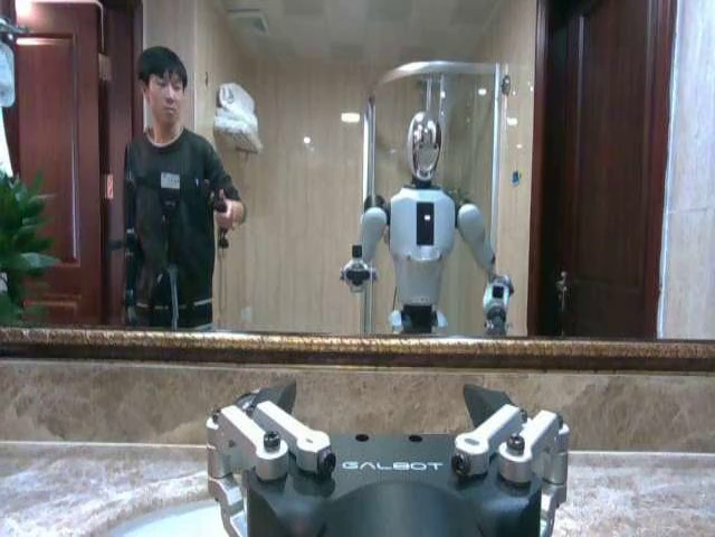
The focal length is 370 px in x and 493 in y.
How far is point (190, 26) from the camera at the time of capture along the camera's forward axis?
2099mm

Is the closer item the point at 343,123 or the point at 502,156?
the point at 502,156

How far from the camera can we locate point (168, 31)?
2.094 metres

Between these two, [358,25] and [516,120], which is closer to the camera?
[516,120]

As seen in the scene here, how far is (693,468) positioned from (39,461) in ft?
4.029

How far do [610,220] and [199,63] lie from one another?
88.30 inches

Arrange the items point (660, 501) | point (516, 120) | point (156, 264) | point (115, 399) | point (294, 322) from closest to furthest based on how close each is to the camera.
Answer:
1. point (660, 501)
2. point (115, 399)
3. point (156, 264)
4. point (516, 120)
5. point (294, 322)

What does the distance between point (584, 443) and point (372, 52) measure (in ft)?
8.255

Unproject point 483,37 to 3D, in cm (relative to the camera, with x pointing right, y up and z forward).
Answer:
(85.7, 120.6, 251.2)

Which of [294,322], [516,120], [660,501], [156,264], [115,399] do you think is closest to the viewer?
[660,501]

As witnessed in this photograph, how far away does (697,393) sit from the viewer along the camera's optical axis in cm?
73.2

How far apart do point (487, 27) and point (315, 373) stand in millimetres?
2419

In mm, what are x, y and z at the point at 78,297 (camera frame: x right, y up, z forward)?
(-1412, -106, 1816)

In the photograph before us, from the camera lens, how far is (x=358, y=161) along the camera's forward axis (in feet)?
8.859

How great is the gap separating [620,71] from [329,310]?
1893mm

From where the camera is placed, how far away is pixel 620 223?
4.571 ft

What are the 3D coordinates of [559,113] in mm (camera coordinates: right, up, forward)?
(1006, 588, 1820)

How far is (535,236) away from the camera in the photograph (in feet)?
5.991

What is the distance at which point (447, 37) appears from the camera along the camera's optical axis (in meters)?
2.671

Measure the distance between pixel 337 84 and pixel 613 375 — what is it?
2.425 m

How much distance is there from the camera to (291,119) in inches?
106.89

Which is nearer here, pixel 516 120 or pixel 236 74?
pixel 516 120

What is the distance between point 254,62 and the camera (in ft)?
8.936
